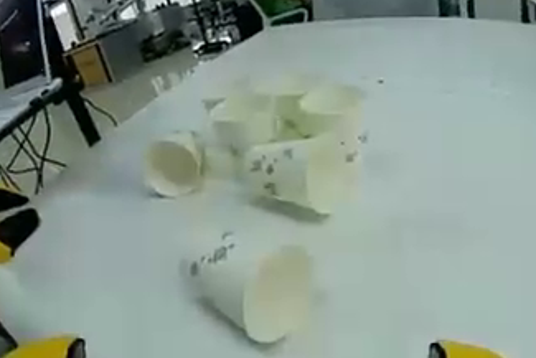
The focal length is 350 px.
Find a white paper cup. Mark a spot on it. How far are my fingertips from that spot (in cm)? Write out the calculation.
Where the fingertips would meet: at (282, 319), depth ≈ 12.8 cm
White paper cup: at (309, 174), depth ≈ 29.4 cm
Ahead = object depth − fingertip depth = 29.4 − 12.8 = 16.6 cm
Right of the fingertips ≈ 3.6 cm
Down from the fingertips ≈ -5.8 cm
Distance = √(ahead² + right² + down²) = √(16.6² + 3.6² + (-5.8)²) = 17.9 cm
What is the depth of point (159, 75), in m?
4.235
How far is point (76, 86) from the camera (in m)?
0.671
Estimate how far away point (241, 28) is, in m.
4.251
